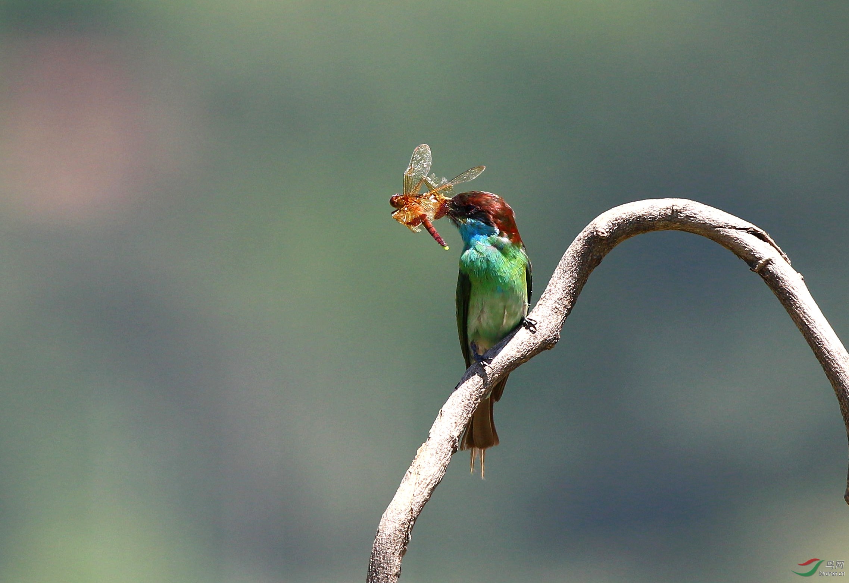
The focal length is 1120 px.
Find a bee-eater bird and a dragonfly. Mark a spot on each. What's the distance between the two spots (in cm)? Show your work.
Bee-eater bird: pixel (486, 295), depth ≈ 79.0 cm
Dragonfly: pixel (428, 199), depth ≈ 78.4 cm
Offset across the image ≈ 7.9 cm
Depth offset = 79.0 − 78.4 = 0.6 cm
Distance = √(offset across the image² + depth offset²) = √(7.9² + 0.6²) = 7.9 cm
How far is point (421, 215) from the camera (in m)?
0.78
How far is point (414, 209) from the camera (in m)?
0.78
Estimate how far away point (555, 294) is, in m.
0.69
